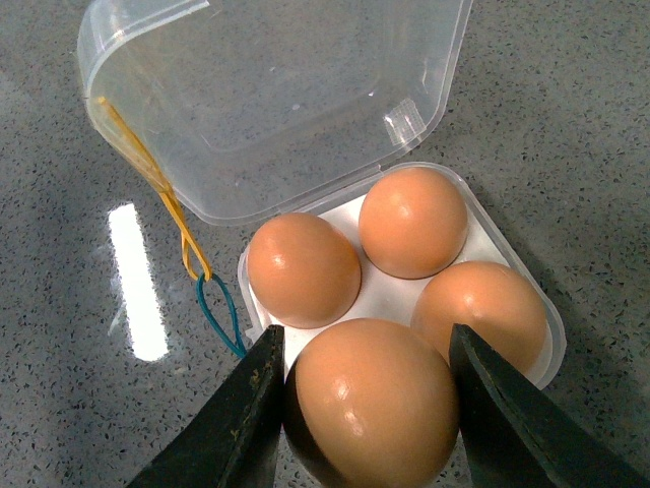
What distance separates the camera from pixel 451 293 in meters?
0.12

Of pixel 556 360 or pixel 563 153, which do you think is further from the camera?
pixel 563 153

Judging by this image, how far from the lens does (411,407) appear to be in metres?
0.08

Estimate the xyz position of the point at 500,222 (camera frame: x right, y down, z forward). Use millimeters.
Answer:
(84, -13, 195)

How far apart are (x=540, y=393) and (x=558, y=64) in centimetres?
22.9

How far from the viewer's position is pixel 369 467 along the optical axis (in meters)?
0.08

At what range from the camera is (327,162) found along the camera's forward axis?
0.23m

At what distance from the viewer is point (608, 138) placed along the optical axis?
0.20 m

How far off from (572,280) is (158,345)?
193 millimetres

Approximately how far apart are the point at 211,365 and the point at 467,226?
0.422 ft

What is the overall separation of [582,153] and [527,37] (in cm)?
9.5

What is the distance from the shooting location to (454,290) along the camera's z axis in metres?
0.12

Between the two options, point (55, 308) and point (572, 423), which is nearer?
point (572, 423)

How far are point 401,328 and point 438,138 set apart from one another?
161 mm

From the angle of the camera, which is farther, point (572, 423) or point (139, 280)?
point (139, 280)

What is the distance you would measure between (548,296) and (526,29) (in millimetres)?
179

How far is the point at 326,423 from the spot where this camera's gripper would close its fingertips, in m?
0.02

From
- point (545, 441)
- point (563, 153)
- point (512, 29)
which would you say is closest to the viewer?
point (545, 441)

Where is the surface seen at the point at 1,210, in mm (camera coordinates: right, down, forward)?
(-205, -24, 254)

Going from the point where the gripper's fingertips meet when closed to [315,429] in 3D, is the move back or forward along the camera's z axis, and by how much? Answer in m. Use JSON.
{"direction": "back", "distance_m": 0.018}

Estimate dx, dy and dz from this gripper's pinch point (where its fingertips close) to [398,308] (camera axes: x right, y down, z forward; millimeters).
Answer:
(19, 0, 50)

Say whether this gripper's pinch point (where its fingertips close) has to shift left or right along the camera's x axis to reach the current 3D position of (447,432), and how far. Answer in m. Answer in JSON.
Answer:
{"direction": "right", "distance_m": 0.017}

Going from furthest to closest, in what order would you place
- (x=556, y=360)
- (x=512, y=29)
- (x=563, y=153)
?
(x=512, y=29) > (x=563, y=153) > (x=556, y=360)

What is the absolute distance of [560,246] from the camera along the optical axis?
0.599 ft

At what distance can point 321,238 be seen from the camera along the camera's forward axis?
140 mm

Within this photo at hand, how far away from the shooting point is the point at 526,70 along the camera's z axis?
236 mm

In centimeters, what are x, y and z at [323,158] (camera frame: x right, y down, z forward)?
(-0.1, -5.3, 23.6)
